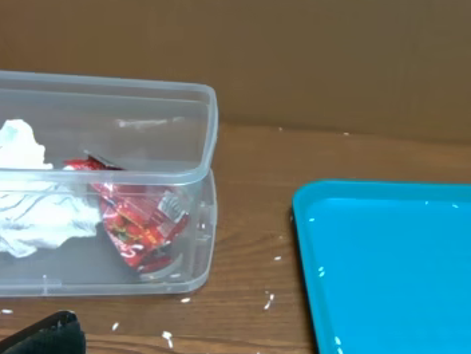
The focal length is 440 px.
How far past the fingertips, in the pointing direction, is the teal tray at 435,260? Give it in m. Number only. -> 0.248
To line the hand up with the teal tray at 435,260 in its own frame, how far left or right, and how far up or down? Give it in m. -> 0.128 right and 0.162 down
